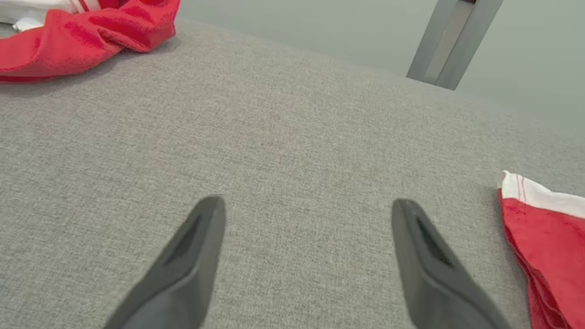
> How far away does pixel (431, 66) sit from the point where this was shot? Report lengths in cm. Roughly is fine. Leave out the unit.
77
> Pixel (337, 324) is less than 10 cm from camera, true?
No.
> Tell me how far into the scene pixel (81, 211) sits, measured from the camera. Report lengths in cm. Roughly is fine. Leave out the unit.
22
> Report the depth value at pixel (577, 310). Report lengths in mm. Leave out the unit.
211
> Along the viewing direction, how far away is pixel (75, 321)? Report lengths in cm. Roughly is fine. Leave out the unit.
18
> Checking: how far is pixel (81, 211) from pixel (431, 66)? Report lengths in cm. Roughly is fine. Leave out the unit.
69
